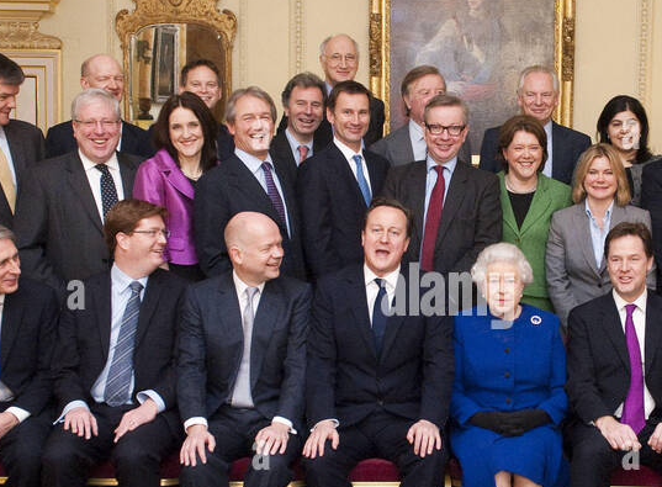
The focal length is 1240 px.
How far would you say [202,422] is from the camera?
16.9 ft

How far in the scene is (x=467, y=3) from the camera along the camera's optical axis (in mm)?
9717

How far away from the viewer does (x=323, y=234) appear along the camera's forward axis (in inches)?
240

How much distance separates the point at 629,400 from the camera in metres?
5.26

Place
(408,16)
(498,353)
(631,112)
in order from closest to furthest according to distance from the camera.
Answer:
1. (498,353)
2. (631,112)
3. (408,16)

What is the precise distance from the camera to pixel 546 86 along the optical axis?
6365 mm

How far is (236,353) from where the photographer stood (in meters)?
5.37

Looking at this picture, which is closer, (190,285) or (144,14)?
(190,285)

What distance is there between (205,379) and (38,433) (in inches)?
28.3

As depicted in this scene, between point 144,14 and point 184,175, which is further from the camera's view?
point 144,14

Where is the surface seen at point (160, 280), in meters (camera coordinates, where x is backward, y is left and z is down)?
(-5.56, 0.74, 0.17)

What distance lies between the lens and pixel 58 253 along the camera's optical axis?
595cm

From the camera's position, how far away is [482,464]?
4982 millimetres

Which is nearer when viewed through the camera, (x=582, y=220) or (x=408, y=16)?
(x=582, y=220)

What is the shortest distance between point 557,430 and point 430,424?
551 mm

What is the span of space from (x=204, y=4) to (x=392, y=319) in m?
5.19

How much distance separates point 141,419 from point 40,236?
118 centimetres

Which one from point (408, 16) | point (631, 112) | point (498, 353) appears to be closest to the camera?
point (498, 353)

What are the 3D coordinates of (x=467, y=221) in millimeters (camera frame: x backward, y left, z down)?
(-5791, -640, -103)

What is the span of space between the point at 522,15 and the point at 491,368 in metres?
5.11

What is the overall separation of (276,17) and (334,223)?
4.20 meters

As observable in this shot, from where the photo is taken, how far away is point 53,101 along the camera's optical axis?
33.1 feet

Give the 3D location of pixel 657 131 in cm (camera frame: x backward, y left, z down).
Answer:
(-983, -261, -90)
